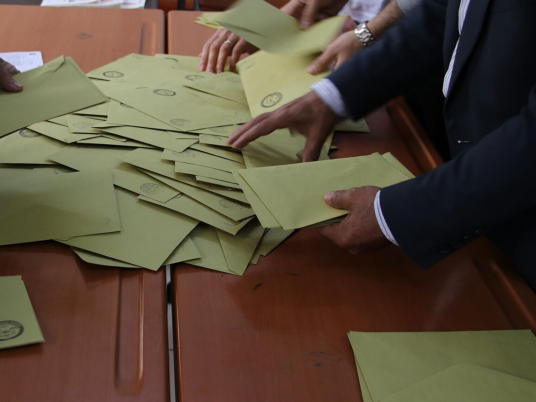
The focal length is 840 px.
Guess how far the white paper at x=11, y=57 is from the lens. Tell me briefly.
I'd estimate 1.526 metres.

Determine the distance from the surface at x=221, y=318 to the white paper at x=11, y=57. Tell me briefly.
roughly 0.774 metres

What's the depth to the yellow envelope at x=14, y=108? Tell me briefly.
1.178 metres or so.

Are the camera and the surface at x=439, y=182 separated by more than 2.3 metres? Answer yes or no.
No.

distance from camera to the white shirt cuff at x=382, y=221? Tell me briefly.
Estimated at 1.003 metres.

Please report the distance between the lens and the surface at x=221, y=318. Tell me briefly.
Approximately 0.945 metres.

